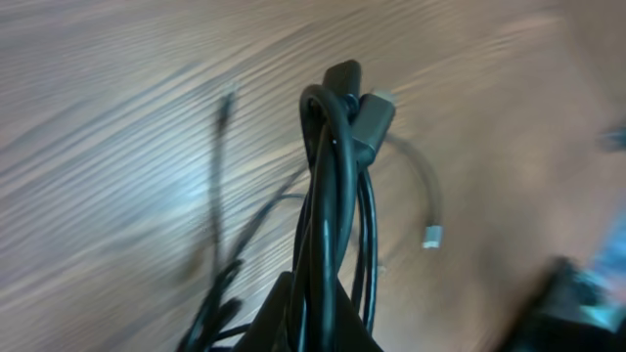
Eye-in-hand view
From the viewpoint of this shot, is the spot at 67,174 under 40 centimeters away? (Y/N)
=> Y
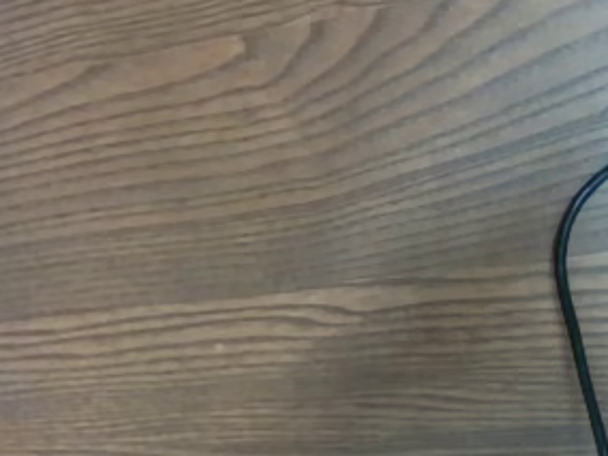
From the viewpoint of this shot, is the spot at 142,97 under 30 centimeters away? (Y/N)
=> N
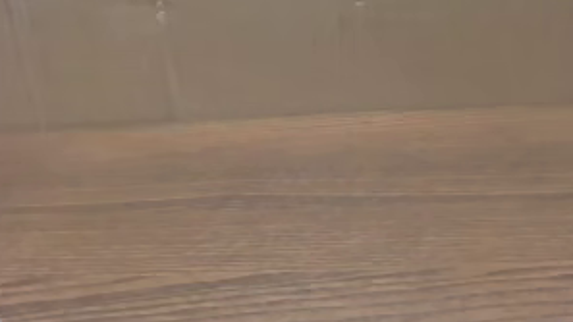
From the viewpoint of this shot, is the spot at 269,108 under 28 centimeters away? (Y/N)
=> N
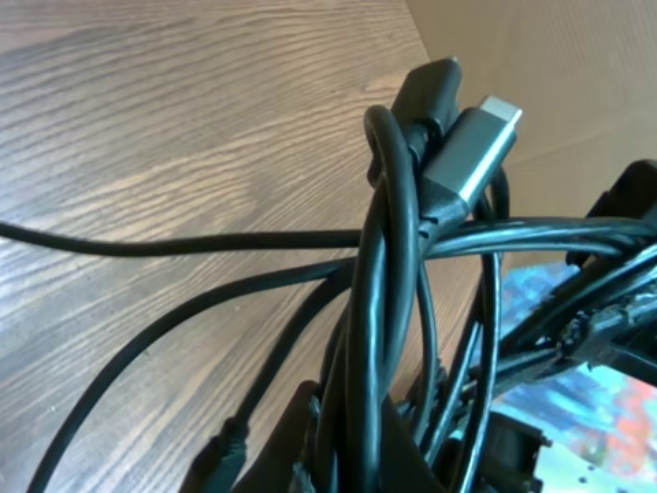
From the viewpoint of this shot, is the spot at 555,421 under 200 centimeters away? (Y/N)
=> Y
